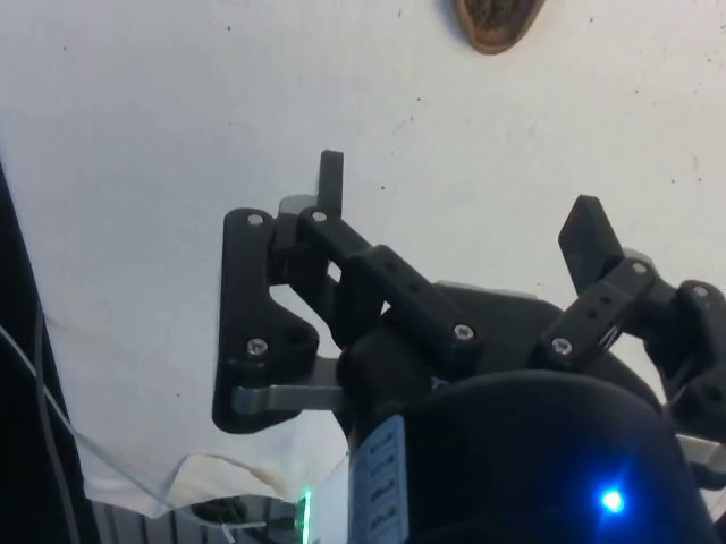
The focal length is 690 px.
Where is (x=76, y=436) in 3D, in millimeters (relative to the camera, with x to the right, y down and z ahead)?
(-327, 173, 786)

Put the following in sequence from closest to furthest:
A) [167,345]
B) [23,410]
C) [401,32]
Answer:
[401,32], [167,345], [23,410]

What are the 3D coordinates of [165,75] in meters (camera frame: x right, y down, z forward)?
(-0.142, -0.149, 0.493)

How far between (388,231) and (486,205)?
0.275 ft

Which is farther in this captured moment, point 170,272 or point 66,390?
point 66,390

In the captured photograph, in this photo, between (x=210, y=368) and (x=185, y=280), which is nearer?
(x=185, y=280)

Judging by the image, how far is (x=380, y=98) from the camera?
0.50 metres

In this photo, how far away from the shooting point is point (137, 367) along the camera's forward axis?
27.84 inches

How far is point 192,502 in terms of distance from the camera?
0.85m

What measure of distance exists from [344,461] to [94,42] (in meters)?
0.52

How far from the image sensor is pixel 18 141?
530mm

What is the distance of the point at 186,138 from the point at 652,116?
1.139ft

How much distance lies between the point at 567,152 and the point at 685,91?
0.09 metres

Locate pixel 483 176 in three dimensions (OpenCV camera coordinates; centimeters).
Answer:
(9.3, -8.6, 54.5)

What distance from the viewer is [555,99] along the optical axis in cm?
50.1

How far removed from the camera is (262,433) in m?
0.78

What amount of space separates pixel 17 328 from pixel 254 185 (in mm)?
305

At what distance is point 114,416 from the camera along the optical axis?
762 mm

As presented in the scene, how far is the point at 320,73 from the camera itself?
490mm

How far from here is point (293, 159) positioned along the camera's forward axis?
537 mm

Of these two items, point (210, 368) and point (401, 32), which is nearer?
point (401, 32)

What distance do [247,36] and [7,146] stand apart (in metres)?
0.21

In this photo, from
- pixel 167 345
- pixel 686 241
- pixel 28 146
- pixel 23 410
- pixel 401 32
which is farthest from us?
pixel 23 410
